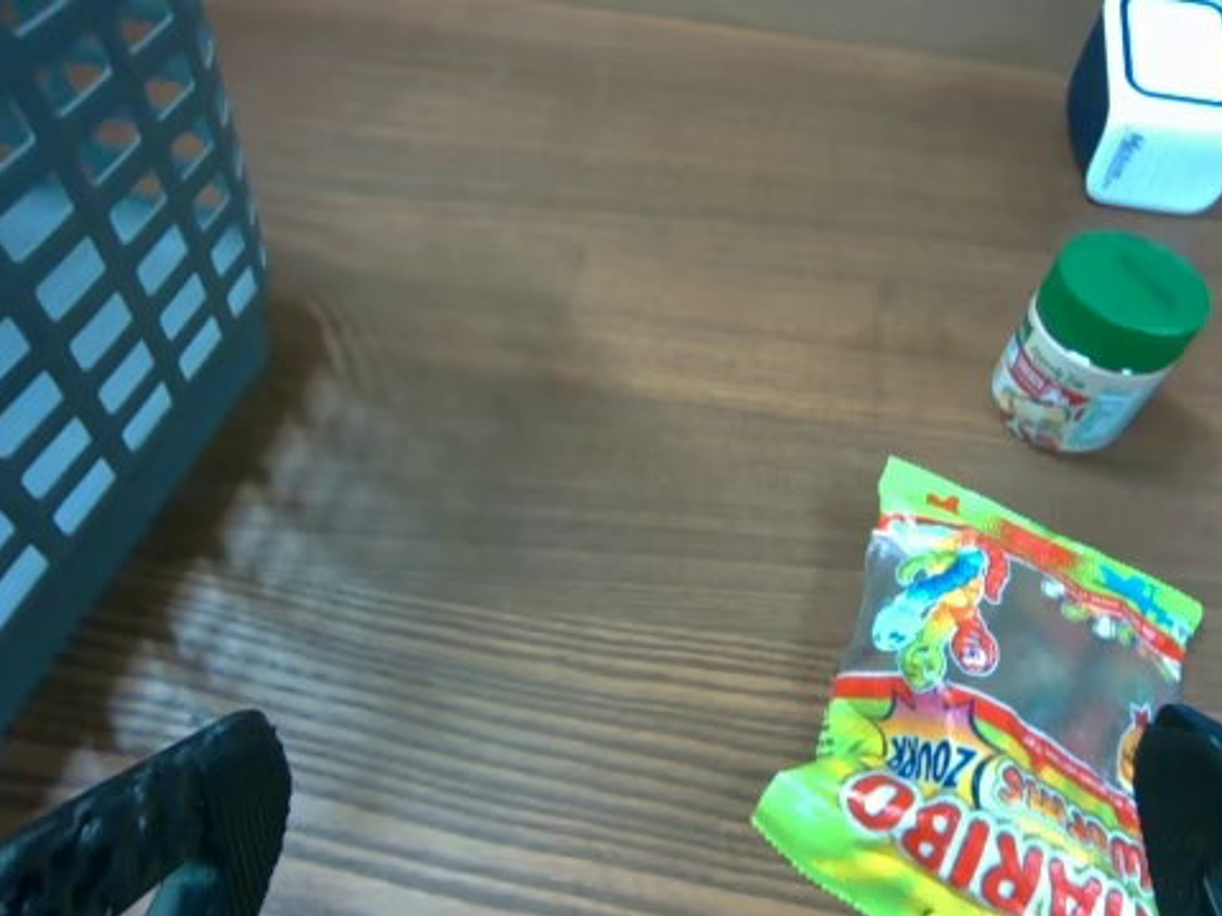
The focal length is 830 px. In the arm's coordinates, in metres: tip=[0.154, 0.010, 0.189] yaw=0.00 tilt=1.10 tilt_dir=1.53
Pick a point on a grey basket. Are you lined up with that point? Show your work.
Grey basket: at (82, 256)
Spot straight below the gripper: below the image
Offset right in the image ≈ -0.188 m
Offset up in the image ≈ 0.169 m
Image right, in the arm's axes = (cos(yaw), sin(yaw)) = (cos(0.00), sin(0.00)) = (1.000, 0.000)
Image up, in the arm's axes = (-sin(yaw), cos(yaw)) = (0.000, 1.000)
Move = offset right × image right + offset up × image up = -0.188 × (1.000, 0.000) + 0.169 × (0.000, 1.000) = (-0.188, 0.169) m
Goal = tip + move = (0.154, 0.010) + (-0.188, 0.169) = (-0.034, 0.179) m
Distance to move = √((-0.188)² + 0.169²) = 0.253 m
Lined up (within 0.02 m)? 0.253 ≥ 0.02, so no
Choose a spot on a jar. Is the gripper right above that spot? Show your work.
Jar: at (1118, 310)
Spot straight below the gripper: below the image
Offset right in the image ≈ 0.176 m
Offset up in the image ≈ 0.225 m
Image right, in the arm's axes = (cos(yaw), sin(yaw)) = (cos(0.00), sin(0.00)) = (1.000, 0.000)
Image up, in the arm's axes = (-sin(yaw), cos(yaw)) = (0.000, 1.000)
Move = offset right × image right + offset up × image up = 0.176 × (1.000, 0.000) + 0.225 × (0.000, 1.000) = (0.176, 0.225) m
Goal = tip + move = (0.154, 0.010) + (0.176, 0.225) = (0.330, 0.235) m
Distance to move = √(0.176² + 0.225²) = 0.286 m
Lined up (within 0.02 m)? 0.286 ≥ 0.02, so no
